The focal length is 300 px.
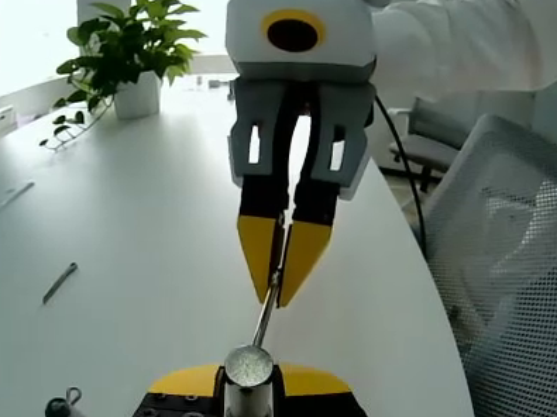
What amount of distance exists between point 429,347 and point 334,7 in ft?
0.729

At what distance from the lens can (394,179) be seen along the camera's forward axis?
227.7cm

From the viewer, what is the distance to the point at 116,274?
0.228 metres

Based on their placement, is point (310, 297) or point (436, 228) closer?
point (310, 297)

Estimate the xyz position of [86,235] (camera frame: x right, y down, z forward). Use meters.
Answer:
(-0.205, 0.026, 0.271)

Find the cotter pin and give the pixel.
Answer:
(267, 309)

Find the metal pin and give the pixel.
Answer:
(250,388)

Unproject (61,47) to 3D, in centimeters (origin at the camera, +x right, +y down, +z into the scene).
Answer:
(-216.8, -177.7, 215.3)

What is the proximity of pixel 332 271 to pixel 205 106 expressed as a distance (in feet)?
2.426

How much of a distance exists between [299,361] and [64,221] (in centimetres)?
30.6

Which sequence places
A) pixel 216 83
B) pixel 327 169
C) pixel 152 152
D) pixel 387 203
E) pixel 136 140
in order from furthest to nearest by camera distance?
pixel 216 83, pixel 136 140, pixel 152 152, pixel 387 203, pixel 327 169

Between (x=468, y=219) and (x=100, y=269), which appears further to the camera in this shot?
(x=468, y=219)

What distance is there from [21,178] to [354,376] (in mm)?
598

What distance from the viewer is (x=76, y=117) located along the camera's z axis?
53.3 cm

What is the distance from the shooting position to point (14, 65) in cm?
219.6

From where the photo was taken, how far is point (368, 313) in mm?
214

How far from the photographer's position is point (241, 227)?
0.156 m

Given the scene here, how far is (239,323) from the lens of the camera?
0.654 feet

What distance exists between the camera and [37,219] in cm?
29.2
